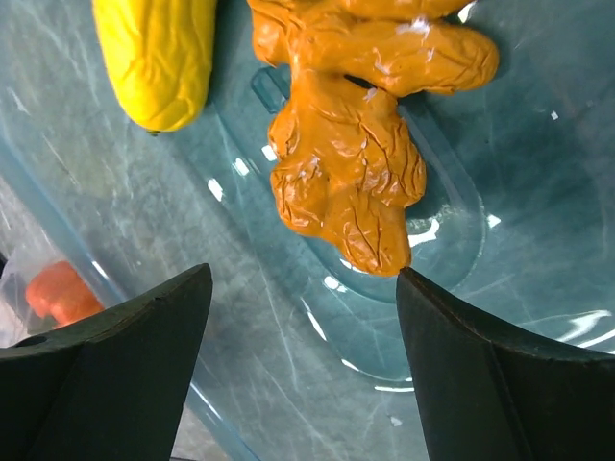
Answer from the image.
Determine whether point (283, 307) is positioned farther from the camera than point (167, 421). yes
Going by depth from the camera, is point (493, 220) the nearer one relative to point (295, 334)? yes
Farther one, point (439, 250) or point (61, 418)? point (439, 250)
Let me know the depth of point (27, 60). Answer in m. 0.279 m
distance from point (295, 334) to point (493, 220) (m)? 0.160 m
